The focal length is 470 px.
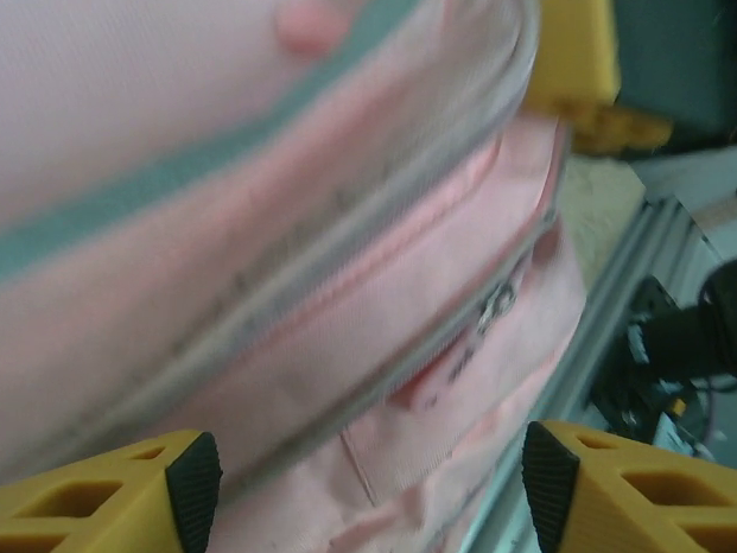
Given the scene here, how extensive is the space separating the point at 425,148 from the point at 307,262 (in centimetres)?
4.0

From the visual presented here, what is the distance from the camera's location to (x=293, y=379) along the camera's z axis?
0.409 feet

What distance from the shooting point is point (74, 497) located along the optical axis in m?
0.071

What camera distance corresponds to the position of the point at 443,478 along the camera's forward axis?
6.08 inches

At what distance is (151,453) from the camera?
0.262ft

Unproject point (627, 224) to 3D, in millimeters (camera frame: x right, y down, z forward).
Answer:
(295, -59, 531)

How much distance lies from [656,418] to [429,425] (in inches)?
13.45

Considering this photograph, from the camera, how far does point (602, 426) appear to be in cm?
37.4

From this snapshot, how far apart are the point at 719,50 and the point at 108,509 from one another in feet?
0.546

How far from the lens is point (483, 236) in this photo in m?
0.140

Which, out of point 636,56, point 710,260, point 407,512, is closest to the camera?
point 636,56

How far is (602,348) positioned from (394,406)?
330 mm

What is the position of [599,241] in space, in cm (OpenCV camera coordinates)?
(24.0, -3.6, 48.3)

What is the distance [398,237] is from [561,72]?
0.058m

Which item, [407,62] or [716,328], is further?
[716,328]

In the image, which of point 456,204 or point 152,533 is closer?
point 152,533

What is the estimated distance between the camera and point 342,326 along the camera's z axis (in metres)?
0.128

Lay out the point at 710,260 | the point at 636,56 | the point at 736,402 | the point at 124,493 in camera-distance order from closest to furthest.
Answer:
the point at 124,493
the point at 636,56
the point at 736,402
the point at 710,260

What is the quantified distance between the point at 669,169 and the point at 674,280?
0.180 metres

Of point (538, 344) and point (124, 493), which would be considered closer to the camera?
point (124, 493)

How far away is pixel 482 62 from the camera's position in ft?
0.364

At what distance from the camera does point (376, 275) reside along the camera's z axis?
0.425 feet

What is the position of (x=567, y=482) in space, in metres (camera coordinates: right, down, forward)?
(0.032, 0.033, 0.075)
